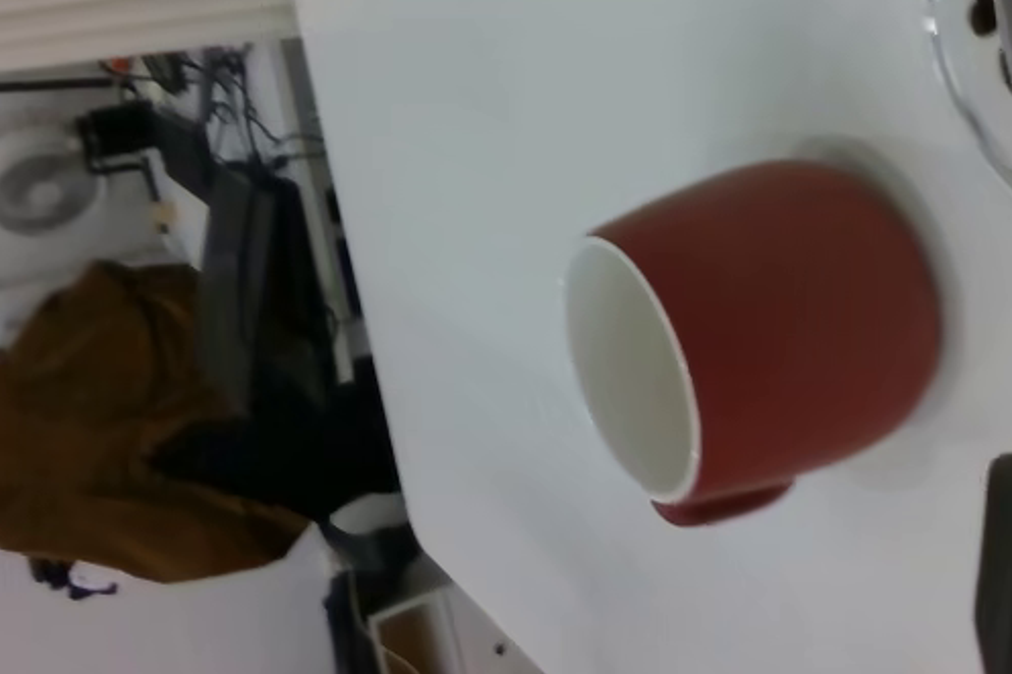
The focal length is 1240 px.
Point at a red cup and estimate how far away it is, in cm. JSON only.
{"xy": [752, 314], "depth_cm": 33.0}
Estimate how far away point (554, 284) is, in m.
0.620
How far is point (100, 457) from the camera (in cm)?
246.1
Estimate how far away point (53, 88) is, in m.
2.998
